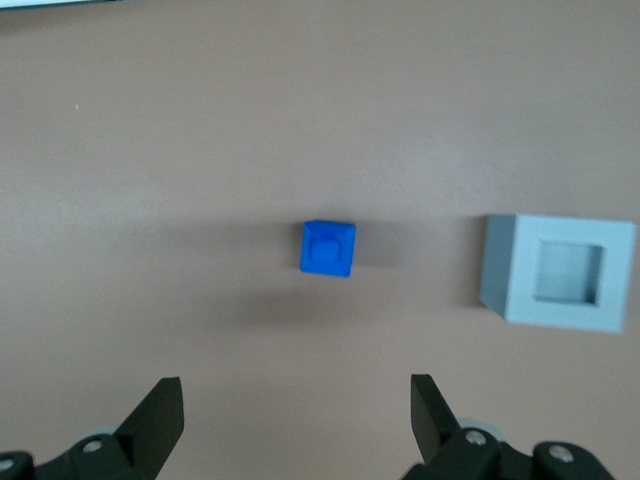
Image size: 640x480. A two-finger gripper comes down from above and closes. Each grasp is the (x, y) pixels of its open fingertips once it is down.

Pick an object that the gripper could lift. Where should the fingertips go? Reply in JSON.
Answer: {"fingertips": [[295, 243], [365, 251]]}

